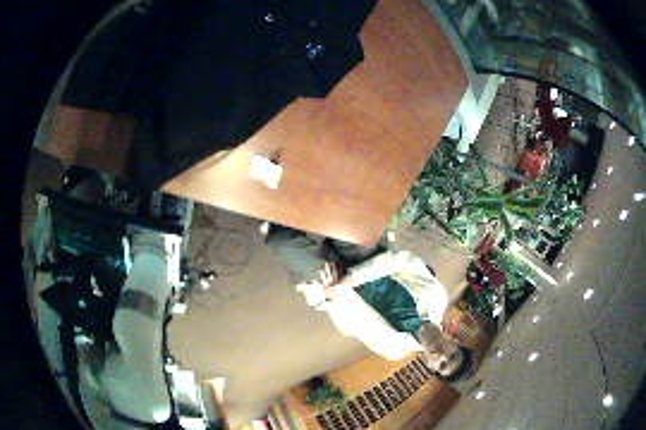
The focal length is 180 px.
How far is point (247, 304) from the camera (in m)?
1.382
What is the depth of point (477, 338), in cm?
500.3
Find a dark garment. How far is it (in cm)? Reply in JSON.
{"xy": [386, 295], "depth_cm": 82.6}
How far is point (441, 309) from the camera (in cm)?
77.1
